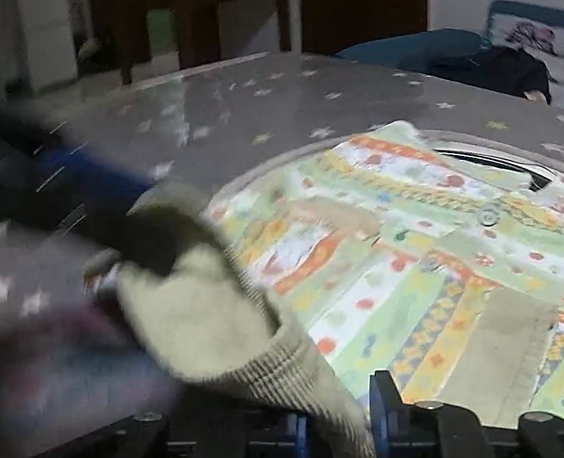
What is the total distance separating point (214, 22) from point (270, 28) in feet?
1.56

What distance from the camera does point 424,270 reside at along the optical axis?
0.25 m

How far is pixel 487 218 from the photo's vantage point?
12.72 inches

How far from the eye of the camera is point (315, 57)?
2.799 feet

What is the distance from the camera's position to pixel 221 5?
317.6 cm

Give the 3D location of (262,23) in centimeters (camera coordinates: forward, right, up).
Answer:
(304.0, -15.2, 132.7)

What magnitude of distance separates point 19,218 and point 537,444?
0.14m

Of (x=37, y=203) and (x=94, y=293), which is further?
(x=94, y=293)

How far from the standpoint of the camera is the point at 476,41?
1797mm

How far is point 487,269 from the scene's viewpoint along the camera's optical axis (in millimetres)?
281

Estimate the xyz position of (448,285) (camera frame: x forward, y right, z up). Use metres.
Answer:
(0.241, 0.083, -0.028)

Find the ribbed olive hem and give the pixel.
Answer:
(233, 307)

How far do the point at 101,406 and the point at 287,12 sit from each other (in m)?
3.00

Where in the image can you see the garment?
[509,281]

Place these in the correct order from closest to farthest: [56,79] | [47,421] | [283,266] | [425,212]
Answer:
[47,421]
[283,266]
[425,212]
[56,79]

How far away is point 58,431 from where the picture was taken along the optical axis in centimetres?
20.3

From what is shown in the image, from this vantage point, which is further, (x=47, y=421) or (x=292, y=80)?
(x=292, y=80)

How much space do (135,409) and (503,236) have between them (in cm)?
24.8

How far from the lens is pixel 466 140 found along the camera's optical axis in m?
0.47
